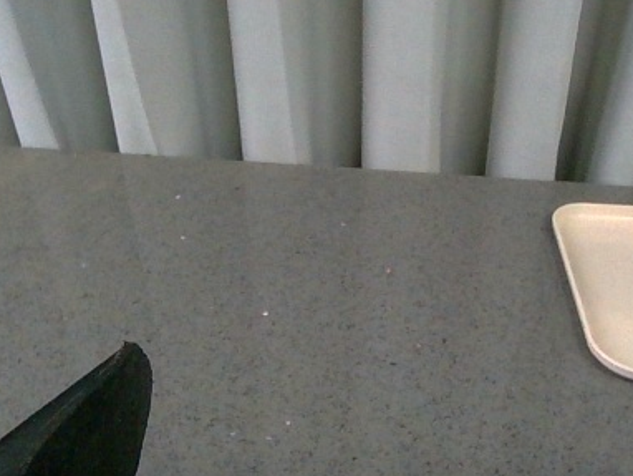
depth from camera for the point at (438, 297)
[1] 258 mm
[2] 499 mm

[2]

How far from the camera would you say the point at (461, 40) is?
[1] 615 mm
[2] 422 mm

[1]

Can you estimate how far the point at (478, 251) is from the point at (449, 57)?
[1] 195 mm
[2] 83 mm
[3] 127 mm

[1]

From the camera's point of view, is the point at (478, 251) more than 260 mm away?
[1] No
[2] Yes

[2]

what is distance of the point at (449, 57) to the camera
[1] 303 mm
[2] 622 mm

[2]

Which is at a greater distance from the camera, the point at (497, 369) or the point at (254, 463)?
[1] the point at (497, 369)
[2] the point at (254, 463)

[1]

